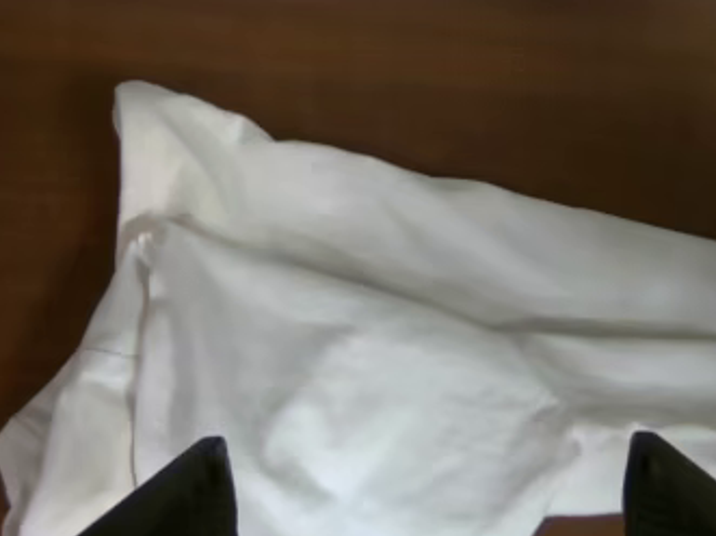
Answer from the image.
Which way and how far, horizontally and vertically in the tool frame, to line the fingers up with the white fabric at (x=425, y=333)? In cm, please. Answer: The gripper should go 0.4 cm left and 10.3 cm down.
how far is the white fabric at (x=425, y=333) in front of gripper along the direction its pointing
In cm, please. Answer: Looks like 18.0 cm.
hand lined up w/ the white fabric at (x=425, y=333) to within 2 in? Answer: no
